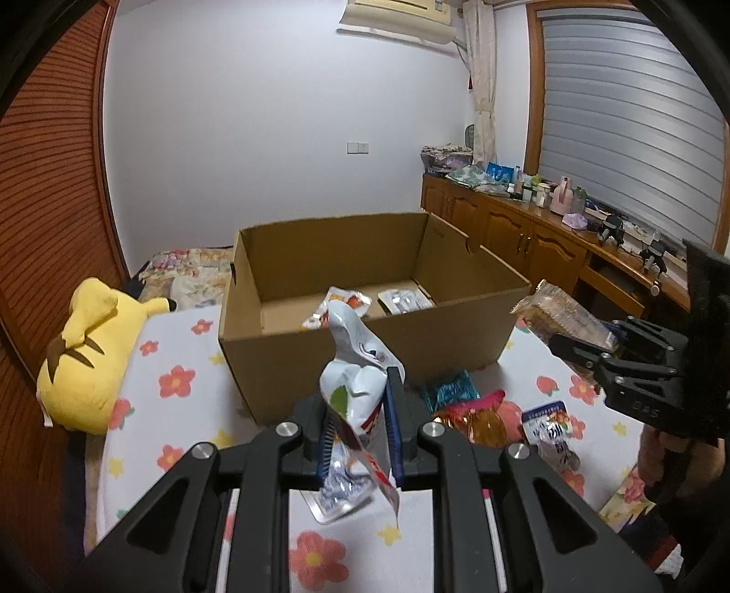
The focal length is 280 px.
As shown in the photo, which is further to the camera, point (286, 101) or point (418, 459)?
point (286, 101)

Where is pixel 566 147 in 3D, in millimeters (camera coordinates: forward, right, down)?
(1258, 1335, -1019)

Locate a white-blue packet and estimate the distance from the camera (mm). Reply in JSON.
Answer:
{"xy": [550, 429], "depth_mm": 230}

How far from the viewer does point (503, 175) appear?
1.676 meters

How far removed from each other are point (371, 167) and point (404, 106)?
1.944 ft

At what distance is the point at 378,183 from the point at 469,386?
82.58 inches

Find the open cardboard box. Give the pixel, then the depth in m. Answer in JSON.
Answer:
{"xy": [441, 339], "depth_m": 0.257}

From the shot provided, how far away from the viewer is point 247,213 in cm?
187.9

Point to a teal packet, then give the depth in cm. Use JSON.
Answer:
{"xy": [450, 388], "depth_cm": 28.6}

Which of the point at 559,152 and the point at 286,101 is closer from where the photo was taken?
the point at 559,152

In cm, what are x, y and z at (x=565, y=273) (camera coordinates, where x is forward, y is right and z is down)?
(112.2, 100.3, -14.6)

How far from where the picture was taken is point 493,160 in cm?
179.3

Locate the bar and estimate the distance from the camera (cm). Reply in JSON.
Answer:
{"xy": [561, 315], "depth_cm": 17.5}

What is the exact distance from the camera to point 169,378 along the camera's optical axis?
28.6 cm

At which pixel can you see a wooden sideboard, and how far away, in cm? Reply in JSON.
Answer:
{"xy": [525, 237], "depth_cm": 133.5}

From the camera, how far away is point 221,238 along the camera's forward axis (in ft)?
6.239

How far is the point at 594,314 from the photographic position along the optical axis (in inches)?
50.18

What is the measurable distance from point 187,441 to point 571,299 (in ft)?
1.270

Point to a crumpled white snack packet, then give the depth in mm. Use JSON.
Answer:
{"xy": [354, 370], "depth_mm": 100}

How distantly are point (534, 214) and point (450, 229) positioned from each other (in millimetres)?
1237

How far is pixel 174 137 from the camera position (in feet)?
4.429

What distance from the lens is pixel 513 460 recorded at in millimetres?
57

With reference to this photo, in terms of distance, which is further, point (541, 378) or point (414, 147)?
point (414, 147)
